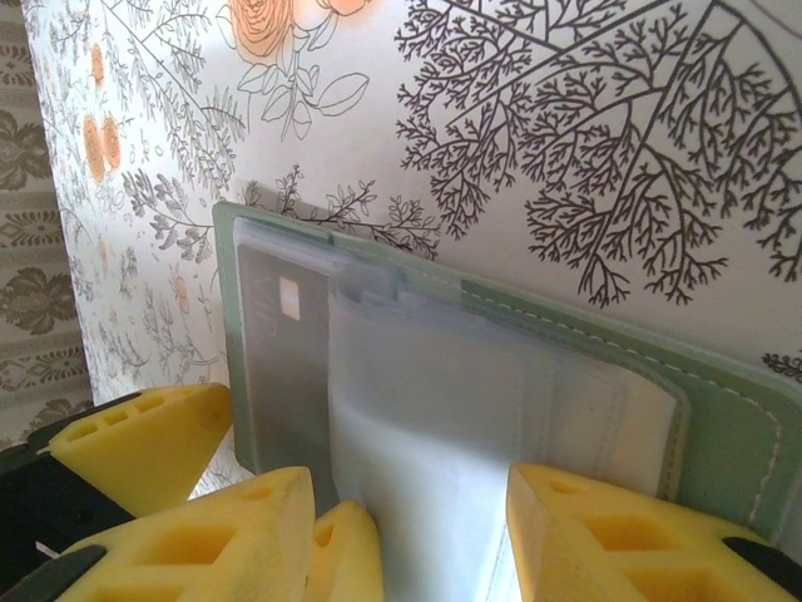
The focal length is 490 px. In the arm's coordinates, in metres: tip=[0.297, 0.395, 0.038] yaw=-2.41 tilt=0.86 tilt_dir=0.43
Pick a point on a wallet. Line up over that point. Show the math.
Wallet: pixel (402, 375)
Spot straight below the gripper: (466, 456)
Gap right in the picture ≈ -0.015 m
Gap up in the picture ≈ 0.015 m
Picture right, in the arm's axes = (cos(yaw), sin(yaw)) = (cos(-2.41), sin(-2.41)) = (-0.744, -0.668)
Picture up, in the arm's axes = (-sin(yaw), cos(yaw)) = (0.668, -0.744)
Move = gap right * picture right + gap up * picture up = -0.015 * (-0.744, -0.668) + 0.015 * (0.668, -0.744) = (0.021, -0.001) m
New position = tip + move = (0.297, 0.395) + (0.021, -0.001) = (0.318, 0.394) m
Length of the move = sqrt(0.021^2 + (-0.001)^2) = 0.021 m
Lined up before moving (within 0.02 m)? 0.021 >= 0.02, so no
